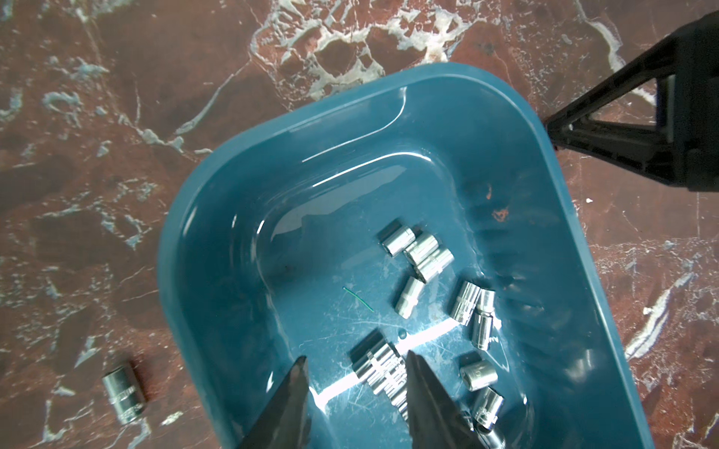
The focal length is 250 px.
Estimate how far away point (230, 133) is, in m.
0.150
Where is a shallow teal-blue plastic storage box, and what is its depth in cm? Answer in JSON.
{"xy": [428, 148], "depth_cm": 16.4}
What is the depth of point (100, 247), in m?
0.138
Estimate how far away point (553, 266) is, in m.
0.128
